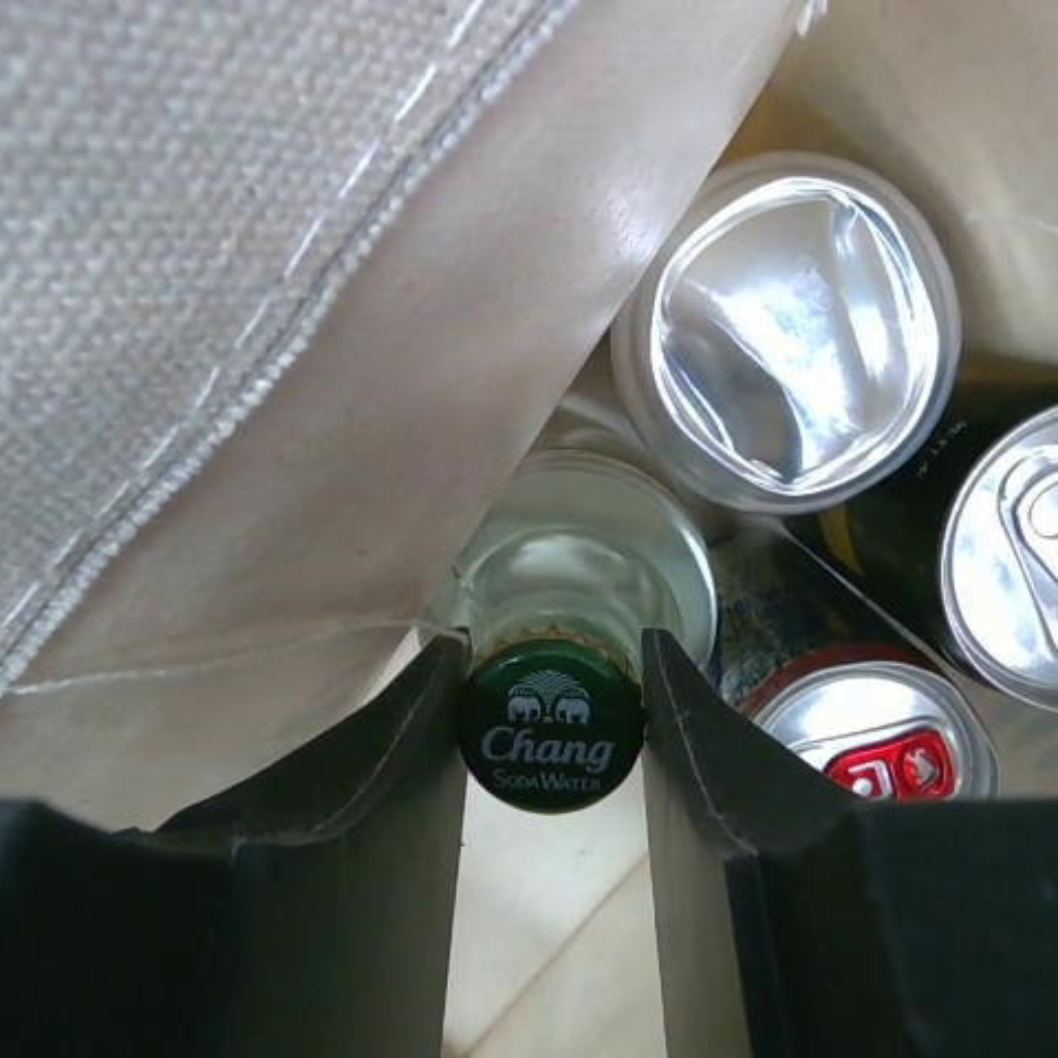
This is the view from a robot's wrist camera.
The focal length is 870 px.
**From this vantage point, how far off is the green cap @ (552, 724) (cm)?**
It's roughly 12.3 cm from the lens.

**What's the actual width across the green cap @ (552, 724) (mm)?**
That'd be about 26 mm.

